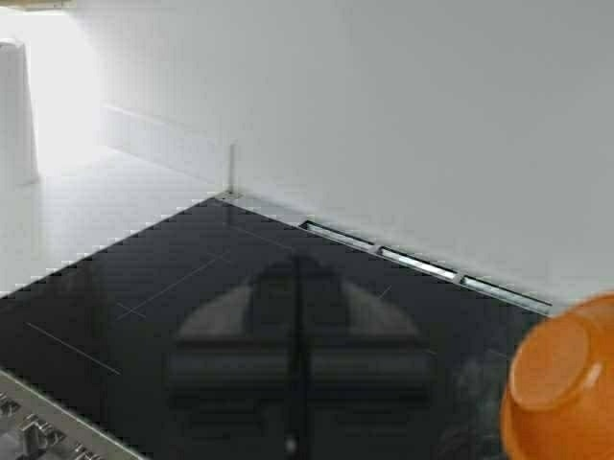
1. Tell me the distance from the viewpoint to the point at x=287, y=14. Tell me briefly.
101.0 cm from the camera.
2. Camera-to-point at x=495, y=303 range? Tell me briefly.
The camera is 94.1 cm from the point at x=495, y=303.
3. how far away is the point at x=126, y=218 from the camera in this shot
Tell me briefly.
It's roughly 106.1 cm from the lens.
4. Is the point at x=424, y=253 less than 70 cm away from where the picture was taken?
Nope
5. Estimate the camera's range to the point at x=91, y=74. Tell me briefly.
The camera is 126.2 cm from the point at x=91, y=74.
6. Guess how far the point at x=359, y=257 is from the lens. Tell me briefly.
Roughly 102.0 cm from the viewpoint.
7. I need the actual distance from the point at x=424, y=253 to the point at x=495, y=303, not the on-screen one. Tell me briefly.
About 15.3 cm.
